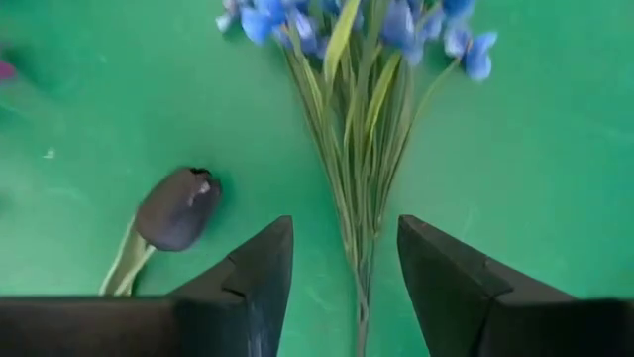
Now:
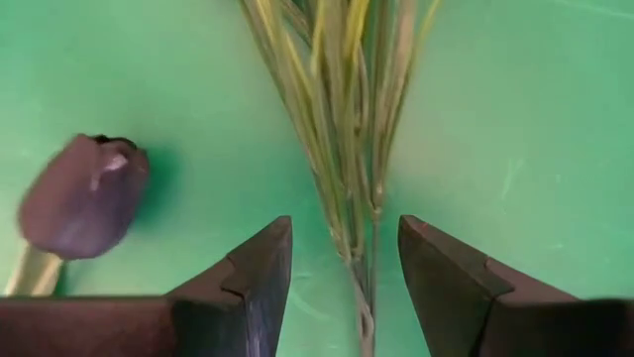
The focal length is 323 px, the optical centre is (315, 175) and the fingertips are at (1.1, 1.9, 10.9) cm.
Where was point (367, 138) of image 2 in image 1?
[373, 183]
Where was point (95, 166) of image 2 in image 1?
[193, 189]
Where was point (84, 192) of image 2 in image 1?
[184, 207]
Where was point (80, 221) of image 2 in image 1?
[179, 226]
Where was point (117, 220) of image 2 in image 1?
[198, 227]
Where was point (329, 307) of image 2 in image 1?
[337, 301]
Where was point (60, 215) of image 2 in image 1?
[168, 221]
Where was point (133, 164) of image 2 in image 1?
[213, 189]
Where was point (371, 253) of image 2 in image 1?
[370, 263]
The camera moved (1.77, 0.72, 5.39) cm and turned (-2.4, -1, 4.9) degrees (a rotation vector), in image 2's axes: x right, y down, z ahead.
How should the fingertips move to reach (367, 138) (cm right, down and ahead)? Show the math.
Same point in image 1: (373, 183)
Lens distortion: small
With the camera's turn undone = (373, 183) rotated by (2.4, 1, -4.9) degrees = (379, 164)
Shift in y = 164 - 138 = 26 px
Pixels from centre = 164 - 175 = -11 px
Depth = (focal length * move down - pixels from centre * move ahead) / shift = (323 * 0.72 - (-11) * 5.39) / 26 = (232.56 - (-59.29)) / 26 = 291.85 / 26 = 11.2 cm
Right of the camera = (x - centre x) * depth / focal length = (367 - 315) * 11.2 / 323 = 1.8 cm
Down from the camera = (y - centre y) * depth / focal length = (138 - 175) * 11.2 / 323 = -1.3 cm
Offset = (right, down, depth) - fingertips = (1.8, -1.3, 11.2) - (1.1, 1.9, 10.9) = (0.7, -3.2, 0.3) cm
Between the fingers? no
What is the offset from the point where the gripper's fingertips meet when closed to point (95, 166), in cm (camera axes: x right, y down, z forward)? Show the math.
Same point in image 1: (193, 189)
Lens distortion: small
With the camera's turn undone = (193, 189) rotated by (2.4, 1, -4.9) degrees = (201, 185)
Shift in x = 201 - 95 = 106 px
Pixels from centre = 201 - 315 = -114 px
Depth = (focal length * move right - pixels from centre * move ahead) / shift = (323 * 1.77 - (-114) * 5.39) / 106 = (571.71 - (-614.46)) / 106 = 1186.17 / 106 = 11.2 cm
Right of the camera = (x - centre x) * depth / focal length = (95 - 315) * 11.2 / 323 = -7.6 cm
Down from the camera = (y - centre y) * depth / focal length = (166 - 175) * 11.2 / 323 = -0.3 cm
Offset = (right, down, depth) - fingertips = (-7.6, -0.3, 11.2) - (1.1, 1.9, 10.9) = (-8.7, -2.2, 0.3) cm
Between the fingers? no
